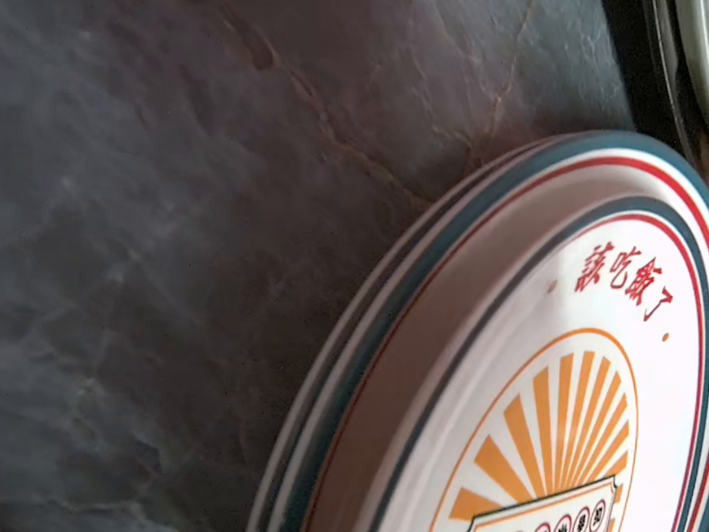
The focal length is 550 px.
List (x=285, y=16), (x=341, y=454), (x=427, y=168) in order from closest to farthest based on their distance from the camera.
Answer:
(x=341, y=454) < (x=285, y=16) < (x=427, y=168)

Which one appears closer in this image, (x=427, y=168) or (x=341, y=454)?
(x=341, y=454)

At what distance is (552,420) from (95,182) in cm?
10.8

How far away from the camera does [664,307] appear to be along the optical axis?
0.513ft

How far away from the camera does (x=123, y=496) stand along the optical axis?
0.361 ft

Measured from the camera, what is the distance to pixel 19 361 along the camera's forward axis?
0.101 m

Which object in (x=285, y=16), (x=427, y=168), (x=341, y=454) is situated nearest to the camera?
(x=341, y=454)

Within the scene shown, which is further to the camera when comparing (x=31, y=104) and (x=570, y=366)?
(x=570, y=366)

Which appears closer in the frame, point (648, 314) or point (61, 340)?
point (61, 340)

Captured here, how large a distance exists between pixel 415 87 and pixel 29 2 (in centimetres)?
6.7

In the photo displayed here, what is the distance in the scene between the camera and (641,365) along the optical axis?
0.522 feet

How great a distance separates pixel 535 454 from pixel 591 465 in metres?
0.034

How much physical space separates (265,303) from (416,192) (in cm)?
4.2

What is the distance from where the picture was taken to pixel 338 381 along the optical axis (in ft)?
0.312

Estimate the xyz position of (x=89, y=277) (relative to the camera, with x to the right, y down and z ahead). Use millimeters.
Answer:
(-40, 2, 104)

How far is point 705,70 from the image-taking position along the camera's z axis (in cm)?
14.0

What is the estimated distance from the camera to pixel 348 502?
9.0cm

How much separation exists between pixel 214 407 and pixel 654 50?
134 mm

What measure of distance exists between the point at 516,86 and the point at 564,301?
0.057m

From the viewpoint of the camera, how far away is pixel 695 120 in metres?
0.150

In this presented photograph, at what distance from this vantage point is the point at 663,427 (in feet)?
0.564

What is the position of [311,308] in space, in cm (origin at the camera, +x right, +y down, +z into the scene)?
(-0.8, 0.9, 12.4)

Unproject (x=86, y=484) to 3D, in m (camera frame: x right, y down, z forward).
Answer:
(-0.043, 0.035, 0.107)
